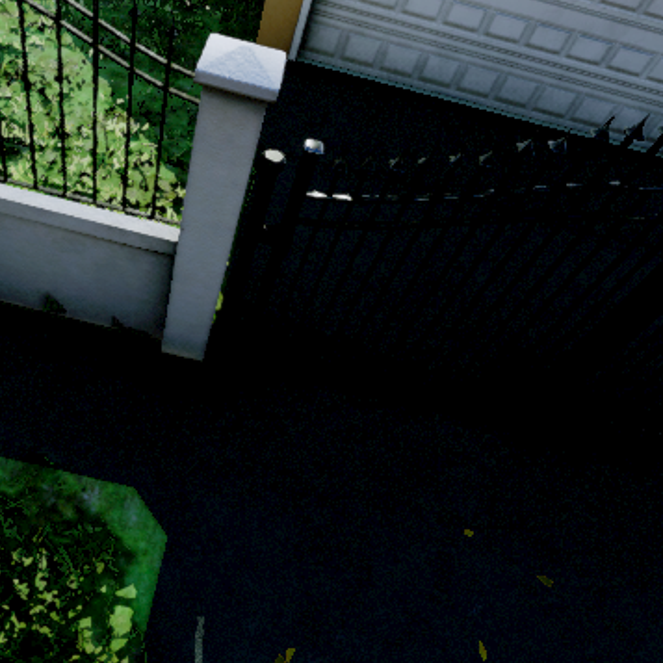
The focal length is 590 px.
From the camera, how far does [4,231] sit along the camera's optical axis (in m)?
3.92

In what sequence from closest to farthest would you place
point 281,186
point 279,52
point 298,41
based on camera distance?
point 279,52, point 281,186, point 298,41

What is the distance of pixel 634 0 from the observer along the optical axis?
7.02 meters

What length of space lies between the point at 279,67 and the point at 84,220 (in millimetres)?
1686

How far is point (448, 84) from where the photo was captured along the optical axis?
770 cm

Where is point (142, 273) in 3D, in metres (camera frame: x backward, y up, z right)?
(-4.20, 0.43, -1.42)

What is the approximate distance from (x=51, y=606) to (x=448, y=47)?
23.3 ft

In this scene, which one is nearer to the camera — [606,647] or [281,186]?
[606,647]

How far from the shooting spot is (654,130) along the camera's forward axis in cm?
819

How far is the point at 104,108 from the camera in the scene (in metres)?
6.21

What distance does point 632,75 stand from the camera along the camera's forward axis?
764cm

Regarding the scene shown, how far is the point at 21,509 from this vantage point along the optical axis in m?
3.61

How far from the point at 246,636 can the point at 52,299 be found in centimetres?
284

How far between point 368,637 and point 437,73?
252 inches

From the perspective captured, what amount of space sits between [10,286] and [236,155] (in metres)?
2.36

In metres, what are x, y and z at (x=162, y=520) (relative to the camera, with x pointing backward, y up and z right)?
(-3.88, -1.28, -1.16)

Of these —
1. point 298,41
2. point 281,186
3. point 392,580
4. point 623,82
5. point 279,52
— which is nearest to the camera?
point 279,52

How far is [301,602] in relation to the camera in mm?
3891

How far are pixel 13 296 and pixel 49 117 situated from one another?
2.55 metres

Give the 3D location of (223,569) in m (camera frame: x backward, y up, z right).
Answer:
(-3.84, -1.56, -0.73)

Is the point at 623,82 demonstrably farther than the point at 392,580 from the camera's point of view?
Yes

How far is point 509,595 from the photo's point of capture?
4.42 meters
